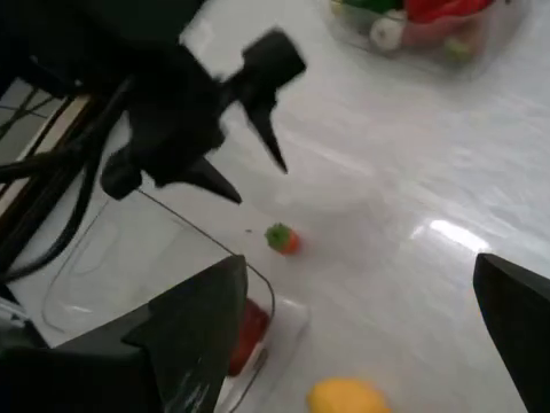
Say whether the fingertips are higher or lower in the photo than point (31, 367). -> higher
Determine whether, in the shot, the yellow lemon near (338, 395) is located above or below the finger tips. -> below
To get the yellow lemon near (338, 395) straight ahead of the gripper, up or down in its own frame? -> down
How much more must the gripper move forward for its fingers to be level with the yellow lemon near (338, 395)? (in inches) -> 6.1 in
